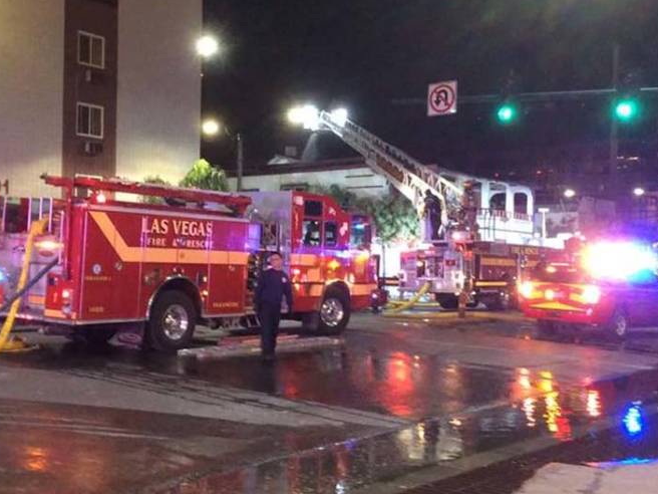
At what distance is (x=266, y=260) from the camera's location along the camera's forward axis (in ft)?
54.7

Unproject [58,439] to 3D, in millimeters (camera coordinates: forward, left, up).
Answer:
(8142, 2471, -1756)

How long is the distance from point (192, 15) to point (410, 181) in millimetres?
10358

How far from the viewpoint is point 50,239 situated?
530 inches

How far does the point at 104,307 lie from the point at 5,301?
1860 mm

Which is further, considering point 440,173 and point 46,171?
point 440,173

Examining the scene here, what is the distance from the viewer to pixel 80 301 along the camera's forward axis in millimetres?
13065

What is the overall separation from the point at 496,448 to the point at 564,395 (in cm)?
381

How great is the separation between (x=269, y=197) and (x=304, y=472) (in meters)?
10.3

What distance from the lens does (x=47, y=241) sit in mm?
13499

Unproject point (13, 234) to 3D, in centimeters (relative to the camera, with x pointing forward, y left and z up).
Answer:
(1424, 503, 20)

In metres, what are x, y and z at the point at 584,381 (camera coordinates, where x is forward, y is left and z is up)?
(13.36, -3.77, -1.98)

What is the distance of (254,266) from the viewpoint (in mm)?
16420

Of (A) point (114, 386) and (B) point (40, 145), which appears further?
(B) point (40, 145)

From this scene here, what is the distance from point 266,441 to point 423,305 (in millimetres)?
22652

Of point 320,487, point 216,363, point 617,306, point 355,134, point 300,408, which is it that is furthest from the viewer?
point 355,134

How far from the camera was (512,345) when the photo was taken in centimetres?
1762

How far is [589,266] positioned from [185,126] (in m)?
18.5

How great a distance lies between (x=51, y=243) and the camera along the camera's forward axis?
13423 mm

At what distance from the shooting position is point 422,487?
704cm

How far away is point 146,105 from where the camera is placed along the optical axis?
32.6 meters

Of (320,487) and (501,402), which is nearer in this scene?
(320,487)

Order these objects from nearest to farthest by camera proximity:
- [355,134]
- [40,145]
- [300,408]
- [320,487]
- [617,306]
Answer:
[320,487] → [300,408] → [617,306] → [40,145] → [355,134]
